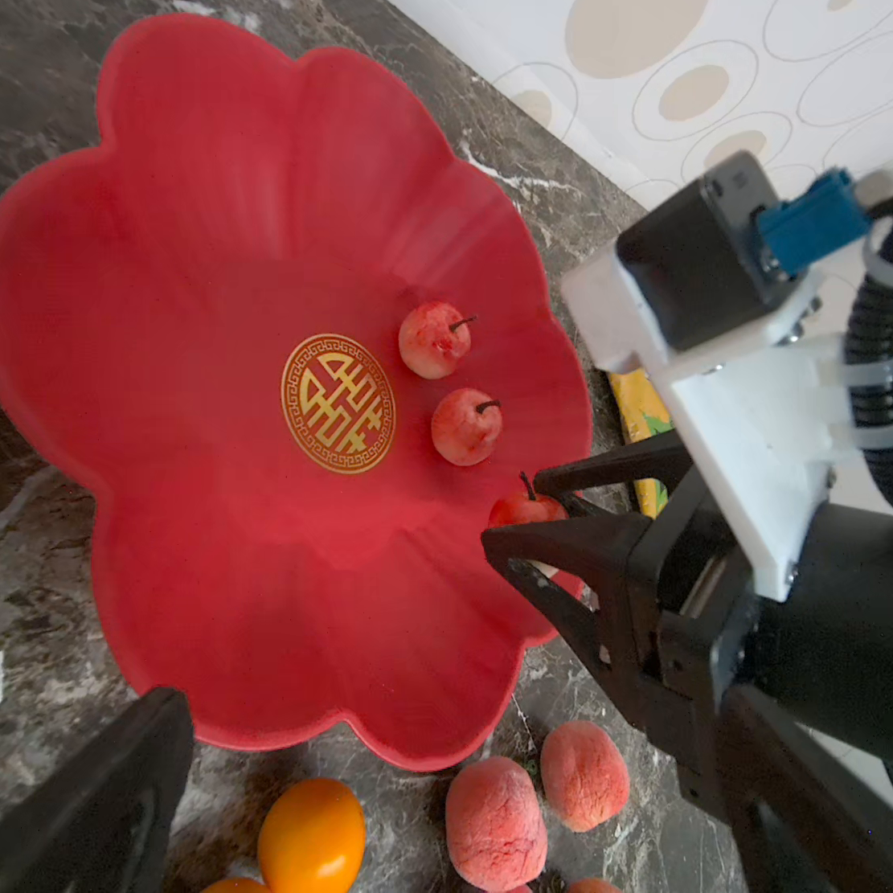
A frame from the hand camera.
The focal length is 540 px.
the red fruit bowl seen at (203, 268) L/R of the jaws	left
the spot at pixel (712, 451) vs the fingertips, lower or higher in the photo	higher
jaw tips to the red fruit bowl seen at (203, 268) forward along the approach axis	5.6 inches
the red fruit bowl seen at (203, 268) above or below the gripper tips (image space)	above
